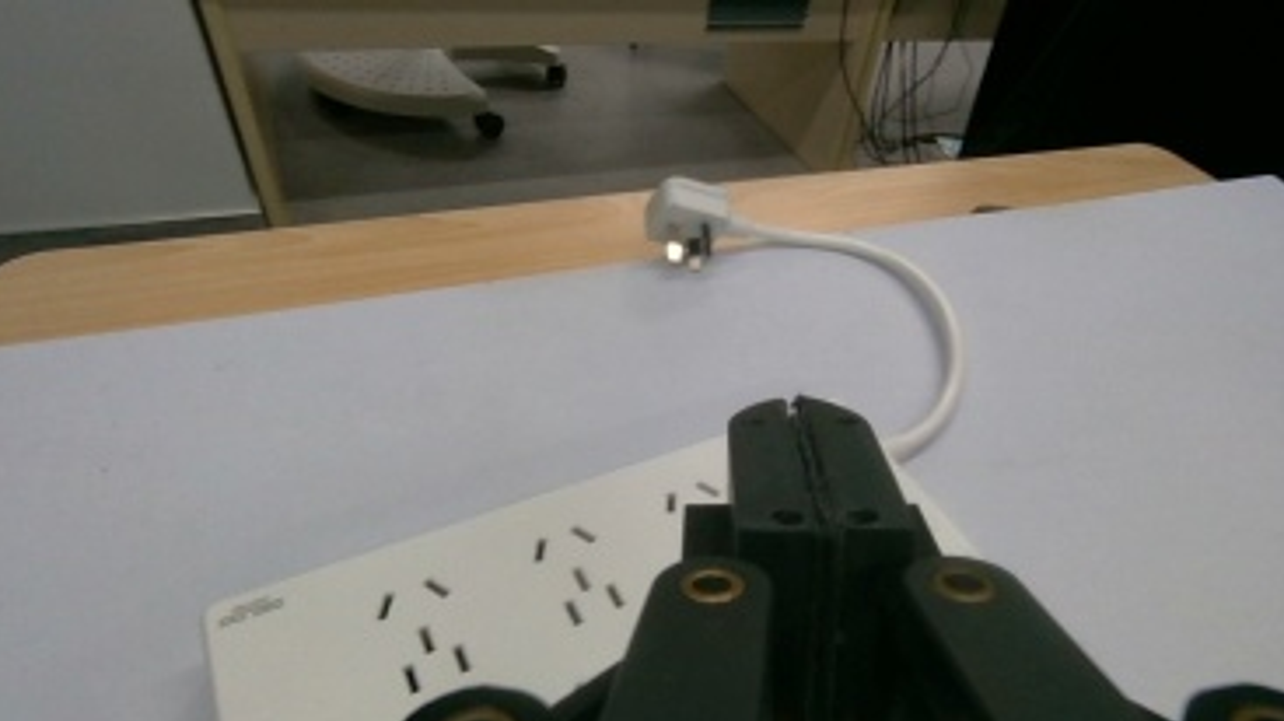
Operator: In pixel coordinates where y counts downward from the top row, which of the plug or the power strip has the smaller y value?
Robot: The plug.
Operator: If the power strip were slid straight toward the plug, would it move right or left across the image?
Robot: Right.
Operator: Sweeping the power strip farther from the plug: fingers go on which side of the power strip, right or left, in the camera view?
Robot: Right.
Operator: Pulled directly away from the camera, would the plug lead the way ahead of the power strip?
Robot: Yes.
